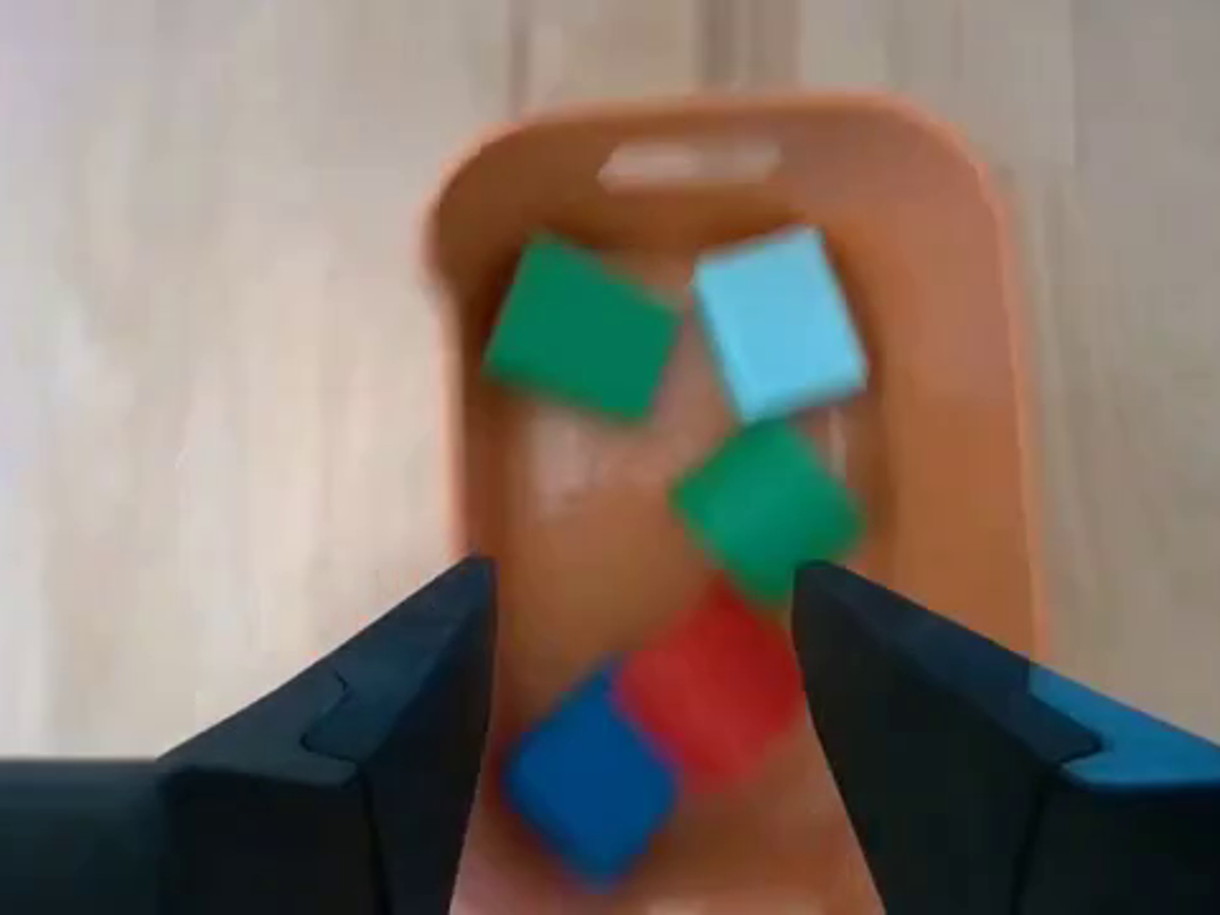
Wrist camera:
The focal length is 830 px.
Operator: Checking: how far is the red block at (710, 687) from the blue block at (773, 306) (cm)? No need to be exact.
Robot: 8 centimetres
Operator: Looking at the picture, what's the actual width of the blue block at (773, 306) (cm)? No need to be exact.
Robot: 3 centimetres
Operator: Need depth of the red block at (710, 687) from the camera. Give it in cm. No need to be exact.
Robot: 16 centimetres
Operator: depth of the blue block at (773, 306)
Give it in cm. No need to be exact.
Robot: 18 centimetres
